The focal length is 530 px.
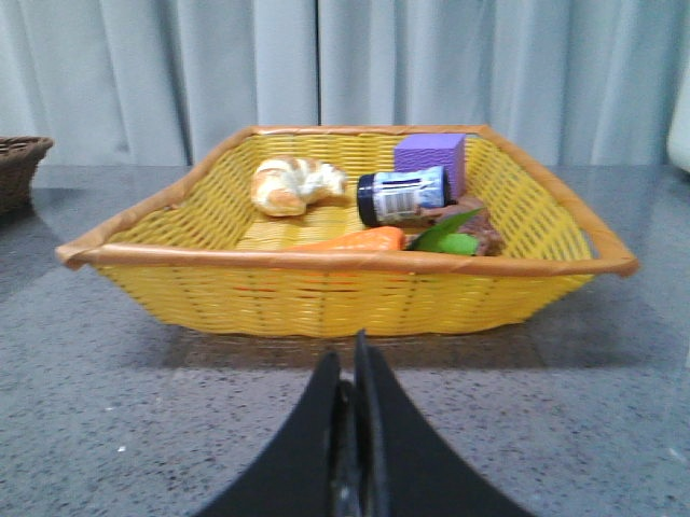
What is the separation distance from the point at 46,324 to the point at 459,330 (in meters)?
0.27

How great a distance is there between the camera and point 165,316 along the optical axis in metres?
0.30

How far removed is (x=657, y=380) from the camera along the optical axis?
28.0cm

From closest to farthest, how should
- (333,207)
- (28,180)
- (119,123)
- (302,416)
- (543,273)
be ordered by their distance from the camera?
(302,416) → (543,273) → (333,207) → (28,180) → (119,123)

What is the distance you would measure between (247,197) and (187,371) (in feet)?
0.85

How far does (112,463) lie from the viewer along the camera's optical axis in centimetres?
23.5

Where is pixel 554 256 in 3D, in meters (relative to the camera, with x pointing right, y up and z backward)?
(0.129, -0.007, -0.322)

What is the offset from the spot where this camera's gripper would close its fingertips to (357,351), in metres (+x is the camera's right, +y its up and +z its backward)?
(0.001, 0.008, -0.002)

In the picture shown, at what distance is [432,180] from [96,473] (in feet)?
1.06

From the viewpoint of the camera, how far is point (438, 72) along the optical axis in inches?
28.23

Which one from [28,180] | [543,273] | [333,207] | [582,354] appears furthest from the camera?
[28,180]

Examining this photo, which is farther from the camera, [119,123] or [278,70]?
[119,123]

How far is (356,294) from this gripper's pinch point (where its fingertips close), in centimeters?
15.6

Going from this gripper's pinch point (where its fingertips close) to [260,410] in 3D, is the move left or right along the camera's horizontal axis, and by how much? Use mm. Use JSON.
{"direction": "left", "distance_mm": 43}

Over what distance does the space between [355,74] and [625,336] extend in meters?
0.52

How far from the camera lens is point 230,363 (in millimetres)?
303

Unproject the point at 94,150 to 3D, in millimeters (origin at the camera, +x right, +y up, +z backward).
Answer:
(-366, 142, -792)

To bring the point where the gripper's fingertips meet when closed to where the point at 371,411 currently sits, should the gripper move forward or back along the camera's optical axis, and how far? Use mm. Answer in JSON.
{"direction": "back", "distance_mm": 30}

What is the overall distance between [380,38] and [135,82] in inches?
13.53

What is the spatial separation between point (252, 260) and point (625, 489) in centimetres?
18.7

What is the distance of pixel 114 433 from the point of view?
0.25m

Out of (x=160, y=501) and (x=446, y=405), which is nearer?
(x=160, y=501)

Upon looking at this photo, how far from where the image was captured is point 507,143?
0.52 m

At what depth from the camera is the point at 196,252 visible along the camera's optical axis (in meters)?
0.26

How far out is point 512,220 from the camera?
1.358 ft

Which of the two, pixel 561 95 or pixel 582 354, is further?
pixel 561 95

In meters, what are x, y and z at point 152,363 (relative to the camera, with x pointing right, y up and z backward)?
(-0.108, -0.067, -0.306)
